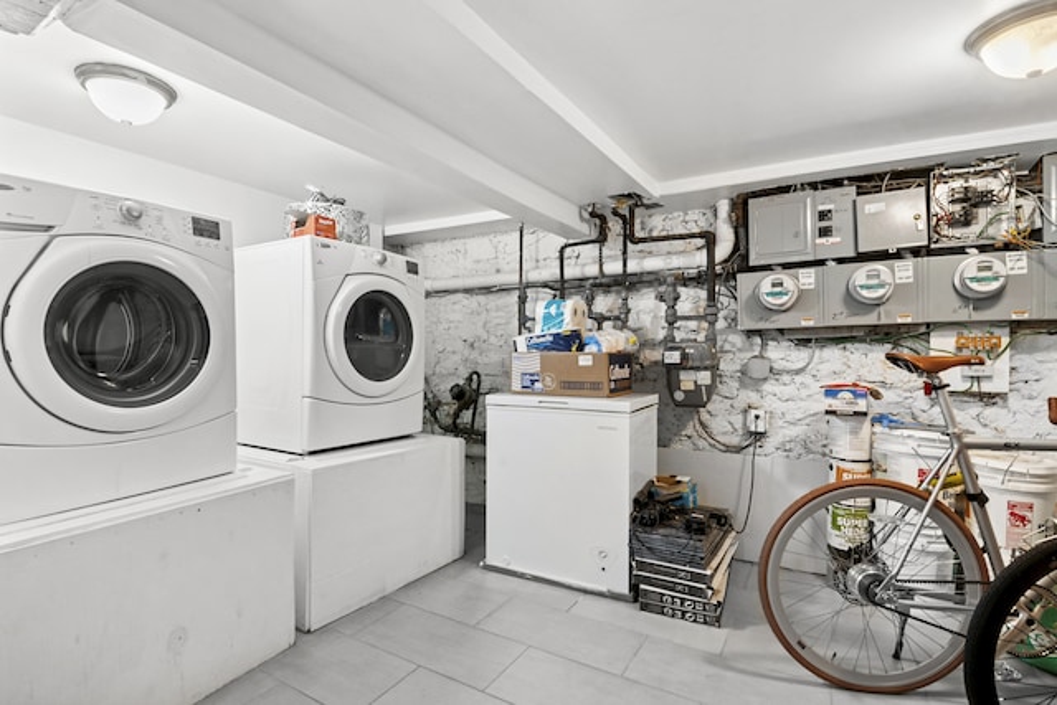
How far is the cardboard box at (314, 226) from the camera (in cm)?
257.6
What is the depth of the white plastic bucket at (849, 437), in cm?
260.0
